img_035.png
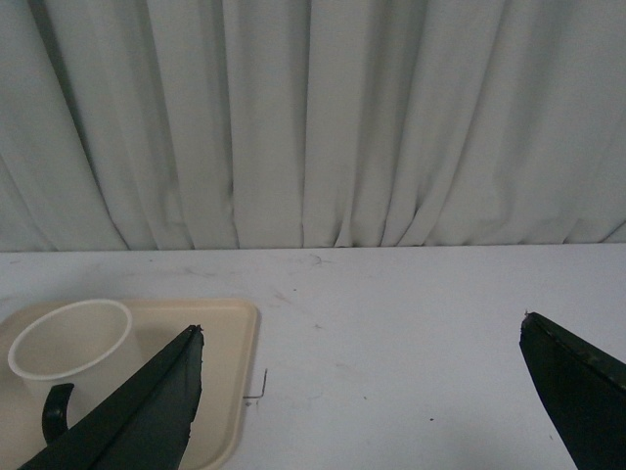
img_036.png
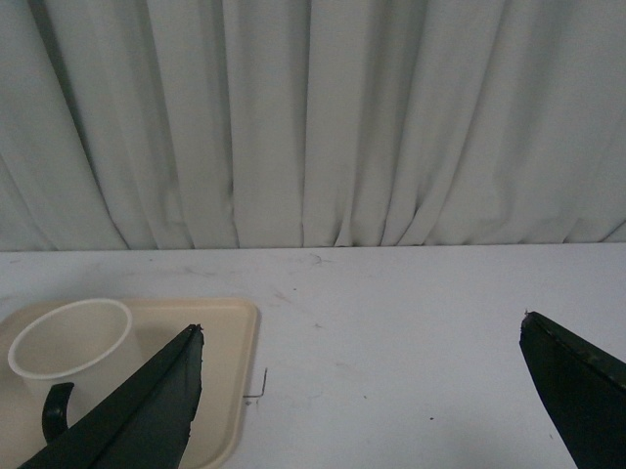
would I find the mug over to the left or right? left
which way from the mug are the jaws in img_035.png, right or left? right
